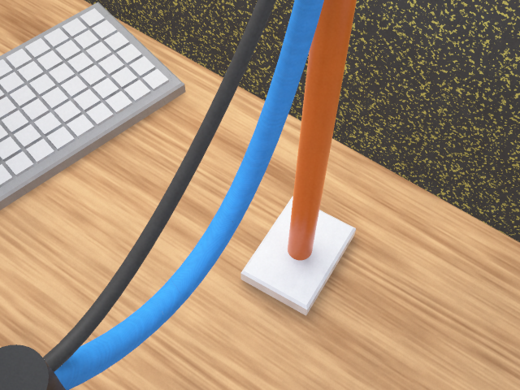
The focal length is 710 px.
Q: Need depth of pixel (434,340) from the camera.
A) 0.503m
B) 0.346m
A: A
Q: Tell me the distance between the camera and pixel (73,47).
A) 0.913m
B) 0.619m
A: B
Q: Estimate the distance between the camera and pixel (407,41).
A) 0.722m
B) 0.477m
A: A
Q: Compute the depth of pixel (218,190) in camera coordinates.
A) 0.565m
B) 0.073m
C) 0.286m
D) 0.144m
A: A
Q: Depth estimate for pixel (52,230), please.
A) 0.544m
B) 0.931m
C) 0.318m
A: A
Q: distance camera pixel (23,261)
A) 1.125m
B) 5.069m
C) 0.530m
D) 2.388m
A: C
